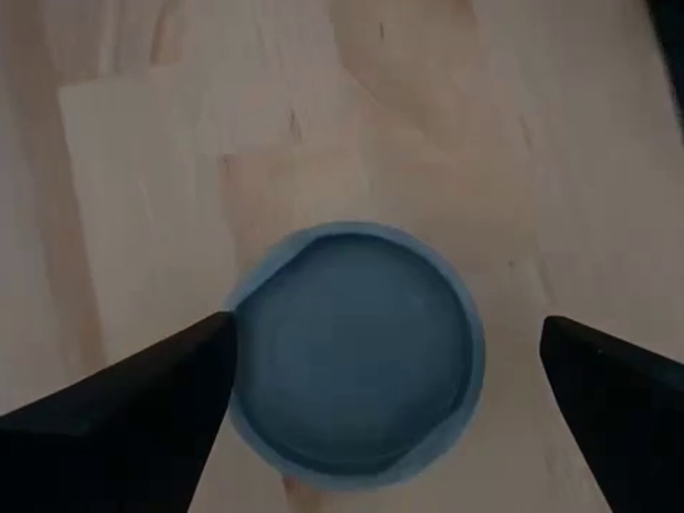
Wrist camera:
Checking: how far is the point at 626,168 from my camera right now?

The point at 626,168 sits about 5.9 inches away.

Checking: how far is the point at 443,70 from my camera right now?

The point at 443,70 sits about 6.0 inches away.

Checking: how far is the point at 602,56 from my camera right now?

The point at 602,56 sits about 6.0 inches away.

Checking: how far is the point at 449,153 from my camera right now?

The point at 449,153 sits about 6.0 inches away.

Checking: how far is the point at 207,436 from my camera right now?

The point at 207,436 sits about 3.6 inches away.

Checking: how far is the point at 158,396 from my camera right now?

The point at 158,396 sits about 2.8 inches away.

